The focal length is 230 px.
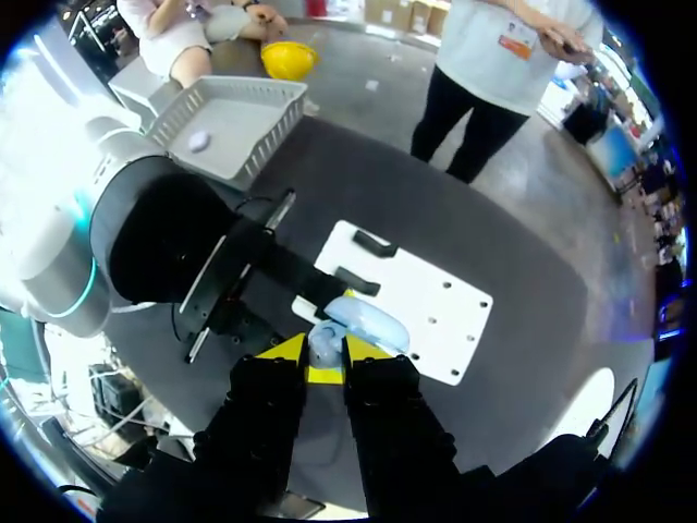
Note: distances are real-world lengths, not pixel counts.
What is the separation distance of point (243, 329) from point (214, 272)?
0.121 ft

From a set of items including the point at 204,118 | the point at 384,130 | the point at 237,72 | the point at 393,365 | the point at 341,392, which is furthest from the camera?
the point at 384,130

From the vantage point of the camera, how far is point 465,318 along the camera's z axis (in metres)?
0.313

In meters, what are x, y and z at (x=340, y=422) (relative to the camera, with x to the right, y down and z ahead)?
(0.009, 0.260, 0.288)

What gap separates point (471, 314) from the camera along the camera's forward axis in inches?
12.34

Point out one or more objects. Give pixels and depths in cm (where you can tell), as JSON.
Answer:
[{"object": "small pale earbud", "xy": [322, 345], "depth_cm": 10.4}, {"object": "grey mesh box", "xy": [223, 125]}]

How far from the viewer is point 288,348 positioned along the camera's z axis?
95 mm

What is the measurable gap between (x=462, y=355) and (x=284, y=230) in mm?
348

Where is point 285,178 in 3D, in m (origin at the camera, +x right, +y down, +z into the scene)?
(-0.084, -0.132, 0.381)

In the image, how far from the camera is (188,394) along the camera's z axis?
29.4 cm

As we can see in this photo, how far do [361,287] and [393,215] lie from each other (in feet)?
0.431

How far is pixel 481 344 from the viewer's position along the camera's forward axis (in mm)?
305

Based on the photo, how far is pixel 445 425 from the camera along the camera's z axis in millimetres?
275

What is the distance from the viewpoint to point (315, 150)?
0.393m

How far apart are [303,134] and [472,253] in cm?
37.8

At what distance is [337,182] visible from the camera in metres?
0.376

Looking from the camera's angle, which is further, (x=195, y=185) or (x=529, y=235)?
(x=529, y=235)

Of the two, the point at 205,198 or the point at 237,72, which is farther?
the point at 237,72
